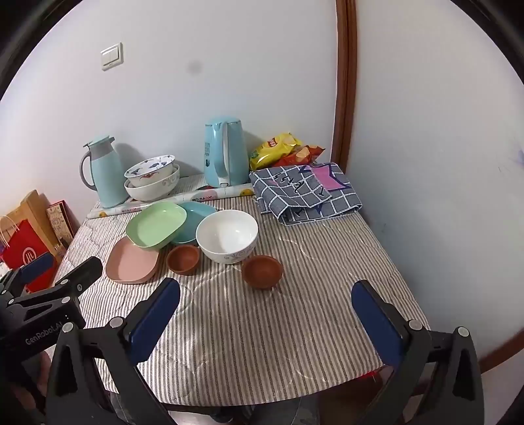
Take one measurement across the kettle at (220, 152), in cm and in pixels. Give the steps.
True size ≈ 12.7 cm
Opposite edges: (204, 152), (247, 152)
Apparent size = 247 − 204 = 43 px
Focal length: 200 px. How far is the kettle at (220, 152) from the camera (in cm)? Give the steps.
Distance = focal length × true size / apparent size = 200 × 12.7 / 43 = 59.1 cm
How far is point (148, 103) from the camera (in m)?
0.51
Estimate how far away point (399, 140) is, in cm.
43.0
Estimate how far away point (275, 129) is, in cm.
66.8
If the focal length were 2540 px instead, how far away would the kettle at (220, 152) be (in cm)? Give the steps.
Distance = focal length × true size / apparent size = 2540 × 12.7 / 43 = 750.2 cm
